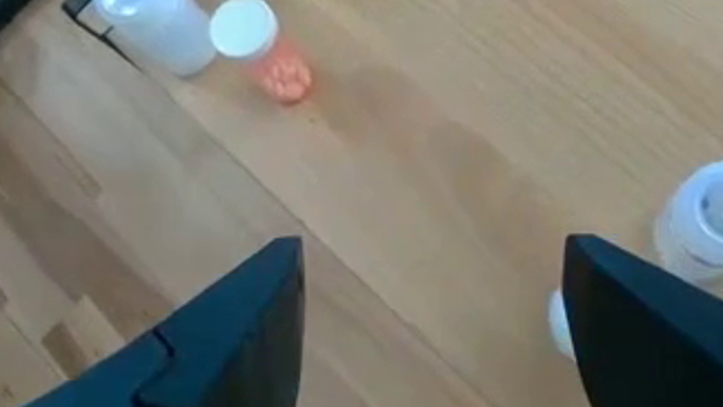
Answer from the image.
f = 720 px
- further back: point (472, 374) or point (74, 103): point (74, 103)
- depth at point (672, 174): 286 millimeters
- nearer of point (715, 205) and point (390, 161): point (715, 205)
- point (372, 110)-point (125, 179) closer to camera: point (372, 110)
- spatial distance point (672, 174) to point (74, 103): 431 millimeters
